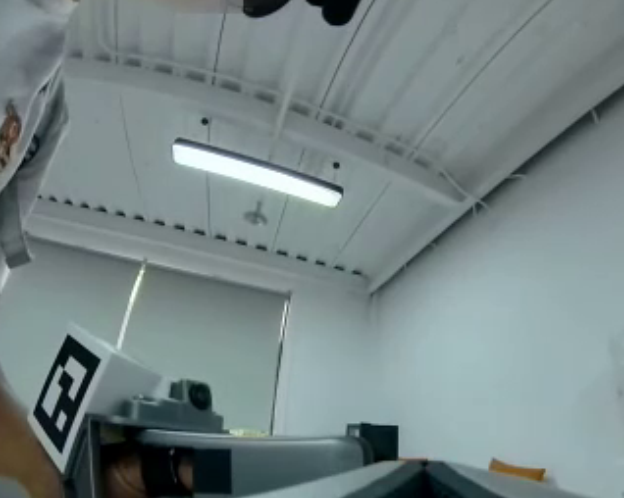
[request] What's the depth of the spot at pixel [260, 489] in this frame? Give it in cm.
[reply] 11.8 cm
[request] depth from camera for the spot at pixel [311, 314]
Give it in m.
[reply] 3.674 m
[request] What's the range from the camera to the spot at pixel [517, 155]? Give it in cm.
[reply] 171.9 cm
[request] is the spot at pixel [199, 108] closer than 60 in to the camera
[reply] no
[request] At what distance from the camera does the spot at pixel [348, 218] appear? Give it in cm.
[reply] 301.8 cm
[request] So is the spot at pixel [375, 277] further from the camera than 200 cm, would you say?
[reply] yes
